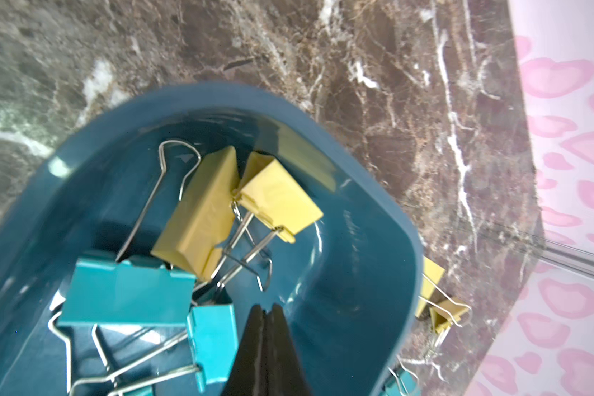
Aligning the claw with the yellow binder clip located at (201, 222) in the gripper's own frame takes 3 centimetres left and 3 centimetres up.
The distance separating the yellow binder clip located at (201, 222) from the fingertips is 4 centimetres.
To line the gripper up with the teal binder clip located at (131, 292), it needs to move 6 centimetres left.
